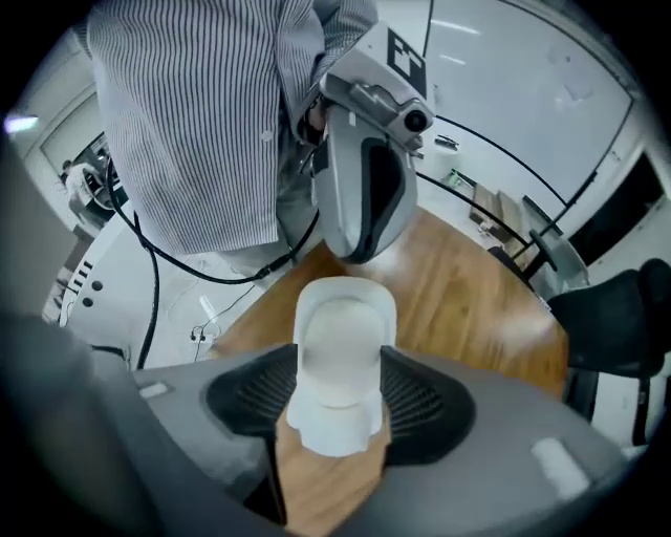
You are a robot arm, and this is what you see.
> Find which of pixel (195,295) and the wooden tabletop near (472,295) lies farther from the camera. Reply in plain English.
Looks like pixel (195,295).
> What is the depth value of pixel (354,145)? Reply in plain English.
7.7cm.
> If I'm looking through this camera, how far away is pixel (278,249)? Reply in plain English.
About 34.8cm from the camera.
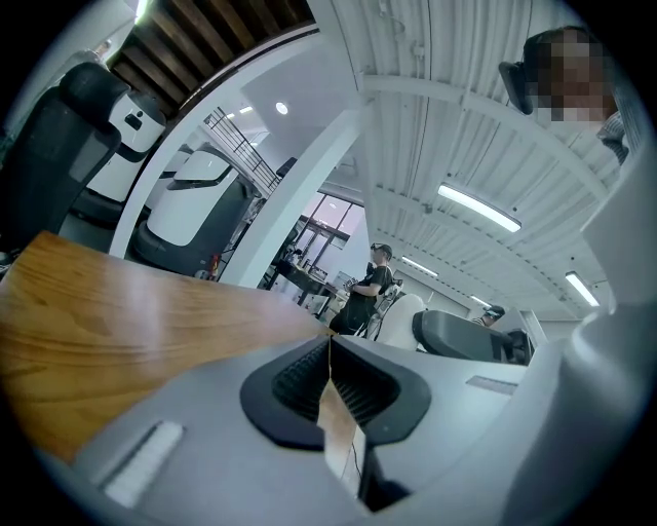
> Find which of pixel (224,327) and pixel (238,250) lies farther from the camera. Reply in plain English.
Looks like pixel (238,250).
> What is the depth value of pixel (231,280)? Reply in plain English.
113.7cm.
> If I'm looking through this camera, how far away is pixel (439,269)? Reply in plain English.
About 380.0cm from the camera.
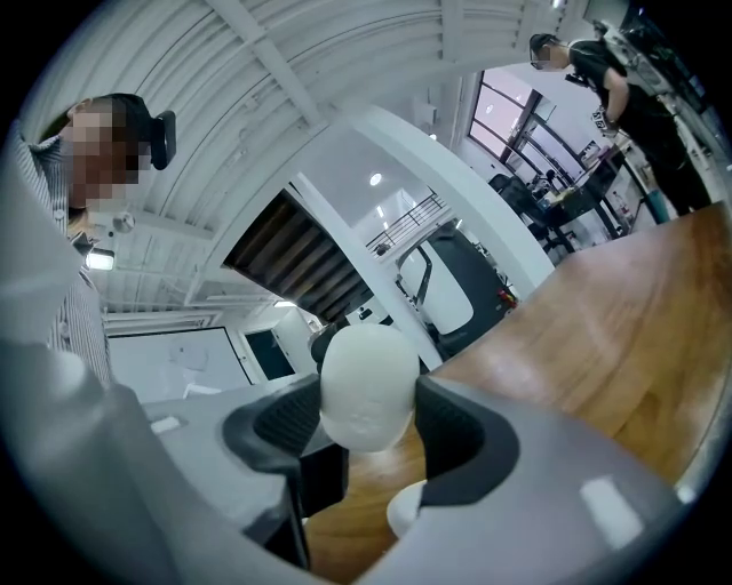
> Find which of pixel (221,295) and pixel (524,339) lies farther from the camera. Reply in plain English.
Looks like pixel (221,295).
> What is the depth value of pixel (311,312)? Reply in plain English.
319.0cm.
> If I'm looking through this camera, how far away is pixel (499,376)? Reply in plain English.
About 31.2cm from the camera.
